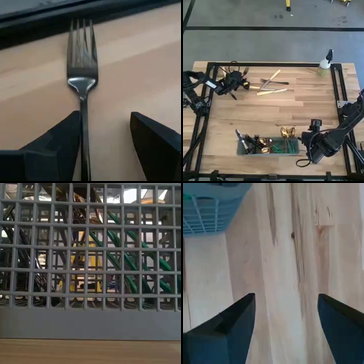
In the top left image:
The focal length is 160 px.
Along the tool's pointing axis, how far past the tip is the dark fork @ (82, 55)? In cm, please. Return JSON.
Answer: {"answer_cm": 3.8}
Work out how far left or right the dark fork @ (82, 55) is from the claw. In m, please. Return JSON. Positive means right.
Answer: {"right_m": -0.014}
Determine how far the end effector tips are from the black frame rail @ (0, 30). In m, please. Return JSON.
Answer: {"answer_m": 0.113}
